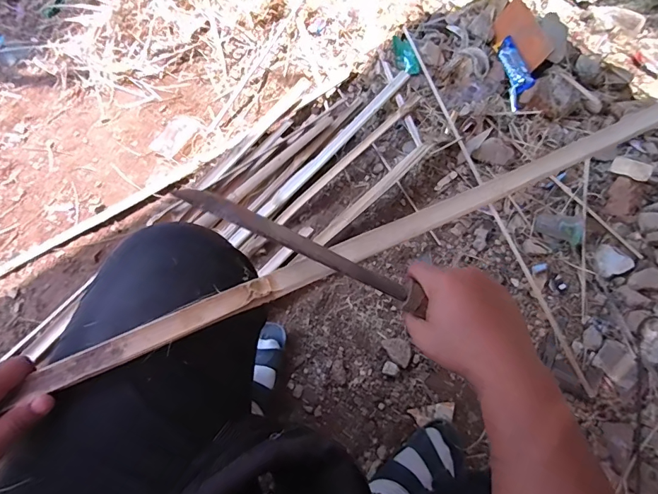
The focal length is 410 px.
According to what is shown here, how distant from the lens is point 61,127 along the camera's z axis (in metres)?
1.049

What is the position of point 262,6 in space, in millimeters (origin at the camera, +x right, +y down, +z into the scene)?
(-174, -641, 1115)

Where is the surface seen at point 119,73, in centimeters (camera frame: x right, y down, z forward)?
(-52.7, -43.9, 109.1)

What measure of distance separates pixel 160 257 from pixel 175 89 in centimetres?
80.9

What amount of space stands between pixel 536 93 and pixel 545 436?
0.876 m

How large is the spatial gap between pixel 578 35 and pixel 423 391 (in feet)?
3.427

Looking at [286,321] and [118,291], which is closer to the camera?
[118,291]

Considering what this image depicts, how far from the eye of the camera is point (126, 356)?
38.7 centimetres

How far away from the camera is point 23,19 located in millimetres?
1214

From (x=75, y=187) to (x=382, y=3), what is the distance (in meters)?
0.877

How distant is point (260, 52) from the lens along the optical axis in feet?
3.625

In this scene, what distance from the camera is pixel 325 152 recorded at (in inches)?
36.87

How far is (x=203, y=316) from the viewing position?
39.2 cm

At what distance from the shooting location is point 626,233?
2.800 ft

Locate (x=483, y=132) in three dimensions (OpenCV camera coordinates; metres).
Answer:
(0.365, -0.269, 0.941)

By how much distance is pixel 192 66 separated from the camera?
110.7 cm

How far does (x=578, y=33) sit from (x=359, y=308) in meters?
0.979

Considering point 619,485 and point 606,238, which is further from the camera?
point 606,238

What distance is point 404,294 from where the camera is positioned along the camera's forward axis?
14.38 inches

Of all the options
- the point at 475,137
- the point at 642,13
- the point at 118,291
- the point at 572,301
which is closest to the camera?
the point at 118,291

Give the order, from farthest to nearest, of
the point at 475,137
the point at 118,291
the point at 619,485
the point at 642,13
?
the point at 642,13 > the point at 475,137 > the point at 619,485 > the point at 118,291

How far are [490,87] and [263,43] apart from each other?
0.603 meters
